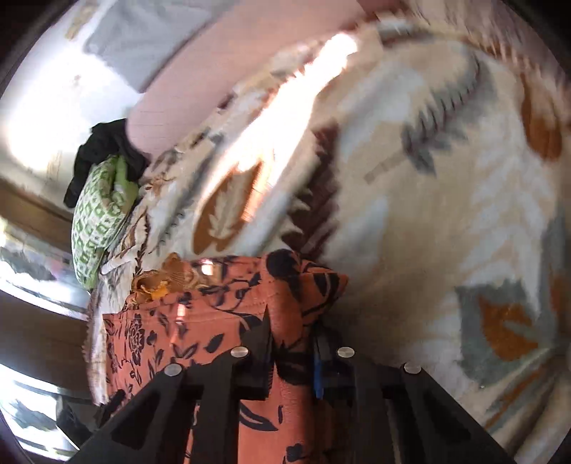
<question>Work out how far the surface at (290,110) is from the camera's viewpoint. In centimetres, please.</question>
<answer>That's 22.0 centimetres.</answer>
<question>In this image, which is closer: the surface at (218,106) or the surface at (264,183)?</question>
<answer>The surface at (264,183), by the look of it.</answer>
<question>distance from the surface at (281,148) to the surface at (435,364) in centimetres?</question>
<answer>Approximately 22.2 centimetres.</answer>
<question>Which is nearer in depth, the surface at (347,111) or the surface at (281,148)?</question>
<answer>I'd say the surface at (347,111).</answer>
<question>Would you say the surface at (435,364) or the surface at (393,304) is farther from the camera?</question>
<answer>The surface at (393,304) is farther.</answer>
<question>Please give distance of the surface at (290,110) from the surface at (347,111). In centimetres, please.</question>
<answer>Somewhere around 8.9 centimetres.</answer>
